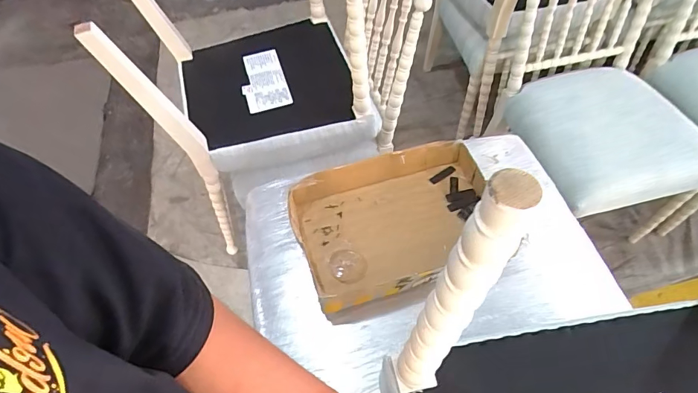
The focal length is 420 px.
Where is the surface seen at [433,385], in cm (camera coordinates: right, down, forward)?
(9.9, 22.1, 49.5)

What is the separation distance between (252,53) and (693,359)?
1203 mm

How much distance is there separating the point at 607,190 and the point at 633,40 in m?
0.540

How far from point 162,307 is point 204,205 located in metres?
1.489

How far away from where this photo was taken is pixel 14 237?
225mm

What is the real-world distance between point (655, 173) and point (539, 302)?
2.198ft

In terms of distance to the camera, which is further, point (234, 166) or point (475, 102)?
point (475, 102)

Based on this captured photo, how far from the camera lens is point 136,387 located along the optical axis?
0.249 metres

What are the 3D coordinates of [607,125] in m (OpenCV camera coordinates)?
(0.712, -0.196, 1.162)

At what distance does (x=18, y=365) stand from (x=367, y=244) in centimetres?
59.4

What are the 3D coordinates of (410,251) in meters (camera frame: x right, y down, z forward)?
(0.103, 0.093, 0.710)

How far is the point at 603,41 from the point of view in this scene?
50.66 inches

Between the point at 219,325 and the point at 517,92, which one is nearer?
the point at 219,325

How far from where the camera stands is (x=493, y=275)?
0.866 ft

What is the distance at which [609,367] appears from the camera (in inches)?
20.22

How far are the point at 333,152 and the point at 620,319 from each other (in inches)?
30.74

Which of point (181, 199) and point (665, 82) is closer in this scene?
point (665, 82)

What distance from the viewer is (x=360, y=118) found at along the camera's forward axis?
1069mm

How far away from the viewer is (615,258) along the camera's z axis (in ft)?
4.828

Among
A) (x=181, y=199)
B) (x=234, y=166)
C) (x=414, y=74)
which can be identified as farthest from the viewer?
(x=414, y=74)

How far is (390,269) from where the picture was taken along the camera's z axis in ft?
2.291

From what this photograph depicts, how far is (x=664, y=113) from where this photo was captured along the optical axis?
45.57 inches

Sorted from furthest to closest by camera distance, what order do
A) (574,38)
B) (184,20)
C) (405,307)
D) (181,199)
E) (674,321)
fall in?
(184,20), (181,199), (574,38), (405,307), (674,321)
